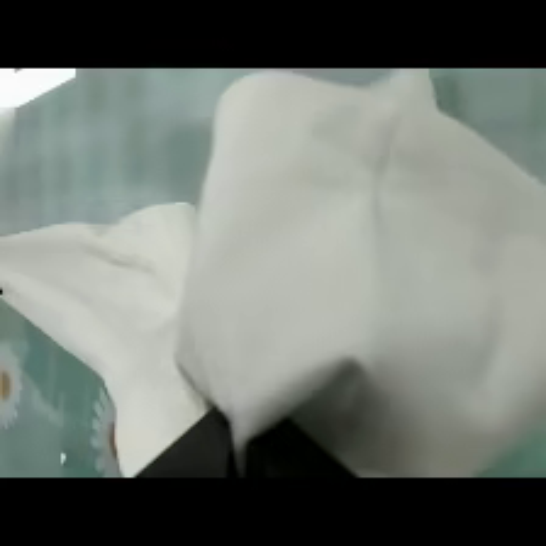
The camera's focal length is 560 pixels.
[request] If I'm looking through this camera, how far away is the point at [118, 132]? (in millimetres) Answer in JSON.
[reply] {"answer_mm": 552}
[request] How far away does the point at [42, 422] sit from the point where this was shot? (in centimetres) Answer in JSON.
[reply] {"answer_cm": 57.7}
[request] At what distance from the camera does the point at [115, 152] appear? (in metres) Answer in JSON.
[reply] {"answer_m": 0.559}
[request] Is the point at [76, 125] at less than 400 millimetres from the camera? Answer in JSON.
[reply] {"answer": false}
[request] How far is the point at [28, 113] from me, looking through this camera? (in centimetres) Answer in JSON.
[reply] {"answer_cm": 68.3}
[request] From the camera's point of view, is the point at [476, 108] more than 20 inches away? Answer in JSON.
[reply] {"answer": false}
